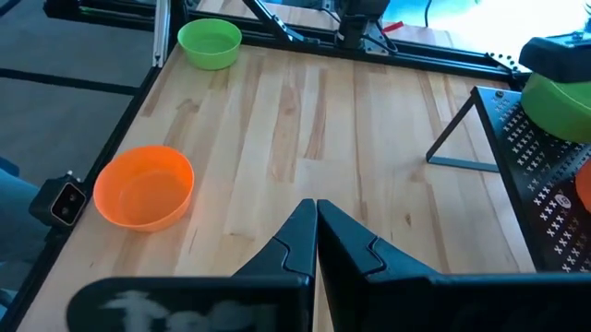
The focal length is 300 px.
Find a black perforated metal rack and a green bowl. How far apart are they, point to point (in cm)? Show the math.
Black perforated metal rack: pixel (540, 160), depth ≈ 32.2 cm
Green bowl: pixel (210, 37), depth ≈ 62.3 cm
Difference across the image ≈ 51.4 cm
Depth difference = 62.3 - 32.2 = 30.1 cm
Distance = sqrt(difference across the image^2 + depth difference^2) = sqrt(51.4^2 + 30.1^2) = 59.6 cm
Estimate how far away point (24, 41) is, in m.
1.75
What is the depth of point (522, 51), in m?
0.23
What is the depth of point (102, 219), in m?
0.39
